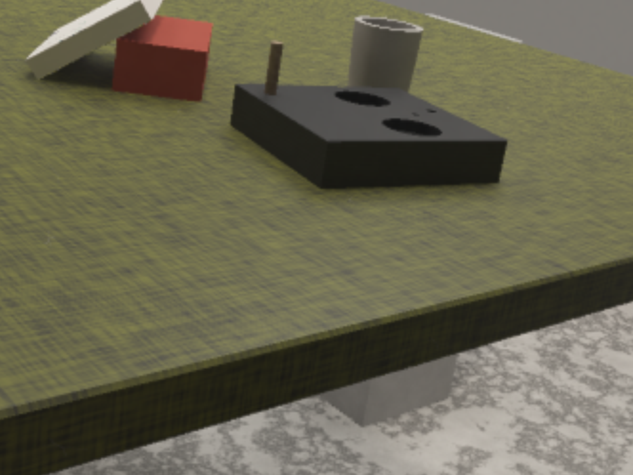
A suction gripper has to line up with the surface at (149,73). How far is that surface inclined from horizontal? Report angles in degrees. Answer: 90°
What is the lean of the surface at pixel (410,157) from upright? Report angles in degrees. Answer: 0°
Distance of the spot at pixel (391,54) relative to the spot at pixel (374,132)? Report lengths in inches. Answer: 6 inches
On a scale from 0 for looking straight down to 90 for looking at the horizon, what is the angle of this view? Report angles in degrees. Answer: 69°
